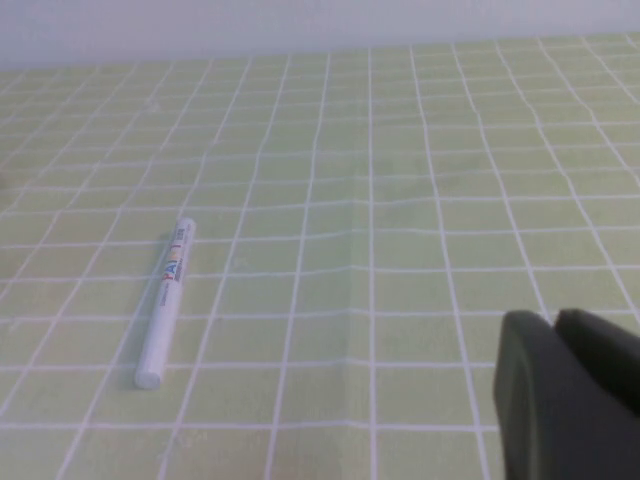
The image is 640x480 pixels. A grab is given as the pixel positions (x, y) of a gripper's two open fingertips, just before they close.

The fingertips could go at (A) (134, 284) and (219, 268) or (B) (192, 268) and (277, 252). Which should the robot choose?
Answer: A

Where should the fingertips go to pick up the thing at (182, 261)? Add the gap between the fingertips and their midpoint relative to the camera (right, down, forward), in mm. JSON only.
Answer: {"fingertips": [[153, 268], [204, 263]], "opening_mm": 34, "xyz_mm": [-88, 13, 399]}

